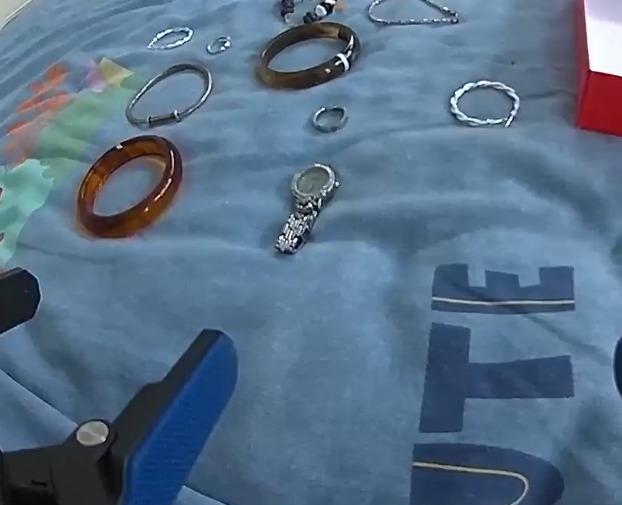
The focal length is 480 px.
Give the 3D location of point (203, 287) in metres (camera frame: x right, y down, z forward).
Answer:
(-0.051, 0.017, 0.221)

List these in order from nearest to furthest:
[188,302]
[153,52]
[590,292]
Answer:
[590,292] < [188,302] < [153,52]

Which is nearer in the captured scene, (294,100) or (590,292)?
(590,292)

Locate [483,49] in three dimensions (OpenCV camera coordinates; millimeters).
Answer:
(110, -134, 277)

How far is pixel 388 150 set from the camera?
0.246 metres

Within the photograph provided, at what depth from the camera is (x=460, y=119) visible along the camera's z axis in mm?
244

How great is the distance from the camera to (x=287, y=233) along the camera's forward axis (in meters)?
0.227

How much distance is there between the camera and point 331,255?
0.217m

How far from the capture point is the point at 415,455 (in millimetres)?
162

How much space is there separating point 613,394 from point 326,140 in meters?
0.196

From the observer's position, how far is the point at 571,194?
200 mm

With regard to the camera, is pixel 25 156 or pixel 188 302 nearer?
pixel 188 302

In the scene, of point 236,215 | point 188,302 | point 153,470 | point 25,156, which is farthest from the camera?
point 25,156

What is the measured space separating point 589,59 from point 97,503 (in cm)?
25.7

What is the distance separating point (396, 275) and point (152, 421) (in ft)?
0.462

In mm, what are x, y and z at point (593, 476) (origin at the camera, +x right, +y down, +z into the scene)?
(96, 86, 137)

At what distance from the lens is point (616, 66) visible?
0.820 ft

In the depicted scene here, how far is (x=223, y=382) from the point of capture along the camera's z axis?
0.372 feet

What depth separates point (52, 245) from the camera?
26.8 centimetres

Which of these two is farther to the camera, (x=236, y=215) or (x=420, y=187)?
(x=236, y=215)

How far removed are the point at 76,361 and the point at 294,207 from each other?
0.460 ft

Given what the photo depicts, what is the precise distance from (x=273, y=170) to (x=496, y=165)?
0.396ft

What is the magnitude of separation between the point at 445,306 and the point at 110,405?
158mm
